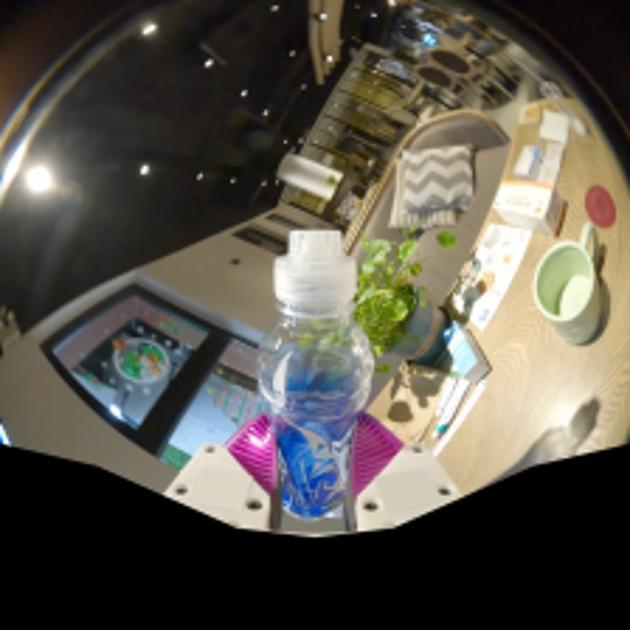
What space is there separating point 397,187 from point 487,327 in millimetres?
1102

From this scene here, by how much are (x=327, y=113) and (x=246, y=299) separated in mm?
5578

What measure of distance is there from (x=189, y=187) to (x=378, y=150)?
459.9 centimetres

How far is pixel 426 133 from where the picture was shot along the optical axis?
99.7 cm

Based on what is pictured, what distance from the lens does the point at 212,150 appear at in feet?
9.01

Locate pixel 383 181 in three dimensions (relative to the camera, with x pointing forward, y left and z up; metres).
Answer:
(1.328, -0.418, 0.821)

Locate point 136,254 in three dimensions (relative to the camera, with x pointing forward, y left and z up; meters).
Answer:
(1.906, 1.800, 0.591)

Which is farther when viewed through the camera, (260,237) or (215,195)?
(260,237)

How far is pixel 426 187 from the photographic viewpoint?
98.7 cm

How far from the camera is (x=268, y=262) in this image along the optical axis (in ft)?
10.59

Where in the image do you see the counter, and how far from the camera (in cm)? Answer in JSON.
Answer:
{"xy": [198, 277], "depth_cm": 213.9}

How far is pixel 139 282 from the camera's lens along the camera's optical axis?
1.73 metres

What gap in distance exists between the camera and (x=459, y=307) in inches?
17.66

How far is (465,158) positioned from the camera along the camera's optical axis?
0.85 meters

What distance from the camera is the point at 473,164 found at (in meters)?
0.86

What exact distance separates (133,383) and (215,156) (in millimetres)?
3367

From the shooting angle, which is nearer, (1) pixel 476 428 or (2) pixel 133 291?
(1) pixel 476 428

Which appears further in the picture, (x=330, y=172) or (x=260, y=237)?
(x=330, y=172)
